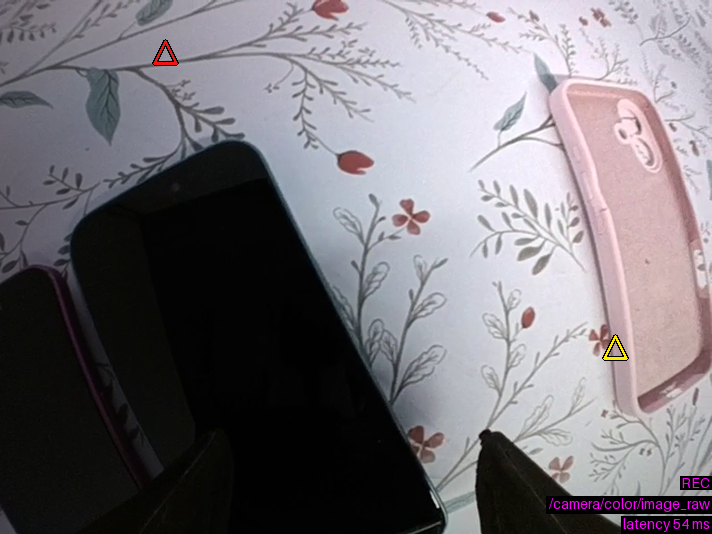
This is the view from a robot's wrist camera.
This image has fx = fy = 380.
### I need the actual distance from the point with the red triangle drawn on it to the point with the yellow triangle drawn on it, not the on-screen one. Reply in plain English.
roughly 215 millimeters

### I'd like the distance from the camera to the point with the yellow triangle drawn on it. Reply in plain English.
Around 126 millimeters.

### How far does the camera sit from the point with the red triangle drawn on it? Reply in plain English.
Roughly 121 millimeters.

